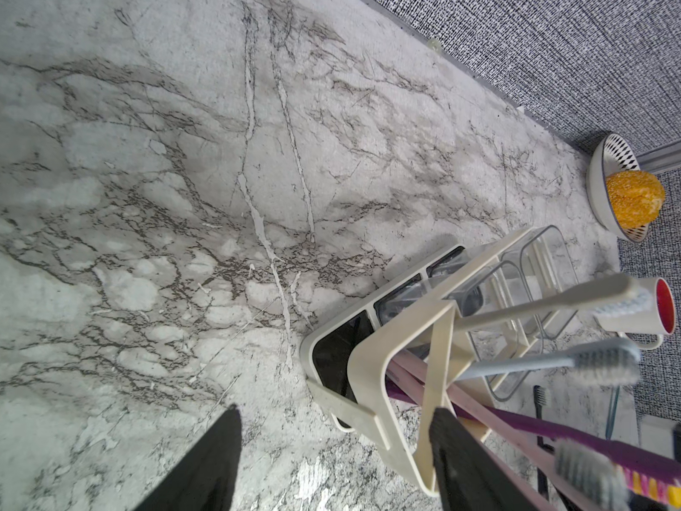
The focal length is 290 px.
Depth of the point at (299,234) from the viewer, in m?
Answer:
Depth: 0.251 m.
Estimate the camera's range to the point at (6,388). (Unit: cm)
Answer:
I'd estimate 15.0 cm.
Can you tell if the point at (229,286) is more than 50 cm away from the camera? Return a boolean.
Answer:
false
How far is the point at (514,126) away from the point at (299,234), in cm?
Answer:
roughly 40.8 cm
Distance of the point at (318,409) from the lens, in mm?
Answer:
It's about 236 mm away.
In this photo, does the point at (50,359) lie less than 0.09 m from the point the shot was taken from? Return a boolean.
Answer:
false
